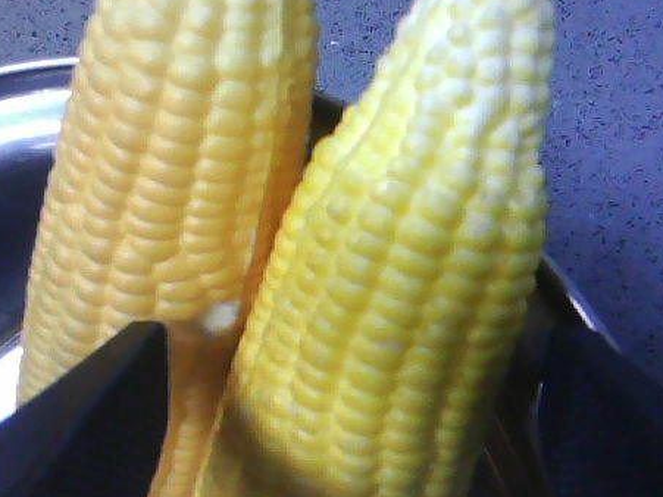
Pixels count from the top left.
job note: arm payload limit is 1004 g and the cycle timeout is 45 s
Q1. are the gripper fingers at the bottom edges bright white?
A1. no, they're dark, almost black

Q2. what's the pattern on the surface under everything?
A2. small dark speckles

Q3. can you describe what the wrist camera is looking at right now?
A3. two cobs of corn fill most of the view, lying side by side over a shiny metal dish or pan. they're on a speckled bluish-grey surface, and dark, blurry gripper fingers show at the lower left and right.

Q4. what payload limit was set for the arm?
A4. the arm's payload limit is 1004 g.

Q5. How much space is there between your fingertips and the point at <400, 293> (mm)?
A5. ~25 mm

